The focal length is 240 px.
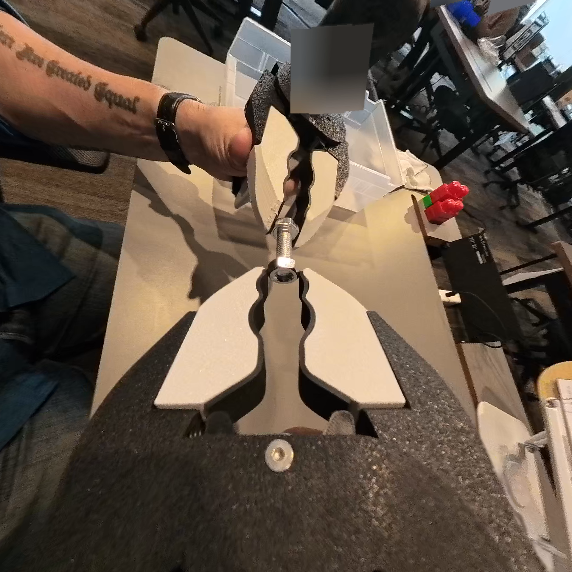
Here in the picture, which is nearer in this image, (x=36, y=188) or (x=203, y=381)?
(x=203, y=381)

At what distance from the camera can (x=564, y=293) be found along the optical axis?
127.0cm

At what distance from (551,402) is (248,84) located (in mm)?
693

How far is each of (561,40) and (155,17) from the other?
5.606 meters

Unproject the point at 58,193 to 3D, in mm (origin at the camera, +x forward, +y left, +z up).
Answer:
(966, 916, 374)

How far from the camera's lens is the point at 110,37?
1.335 meters

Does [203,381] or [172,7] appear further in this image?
[172,7]

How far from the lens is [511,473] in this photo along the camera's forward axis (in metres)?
0.411

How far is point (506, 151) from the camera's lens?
159.32 inches

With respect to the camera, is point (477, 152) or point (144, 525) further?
point (477, 152)

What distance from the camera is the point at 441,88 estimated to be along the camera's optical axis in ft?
7.349

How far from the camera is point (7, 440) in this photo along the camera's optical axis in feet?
0.888

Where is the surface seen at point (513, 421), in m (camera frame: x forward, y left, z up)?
(0.473, -0.449, -0.268)

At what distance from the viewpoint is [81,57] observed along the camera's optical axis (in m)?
1.220

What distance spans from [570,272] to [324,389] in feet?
5.888

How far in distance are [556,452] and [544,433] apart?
132 millimetres

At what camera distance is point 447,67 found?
188.5cm

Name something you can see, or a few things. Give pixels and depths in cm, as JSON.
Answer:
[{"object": "beige table", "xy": [173, 278], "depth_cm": 28.4}, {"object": "nut", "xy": [282, 272], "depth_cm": 13.8}]
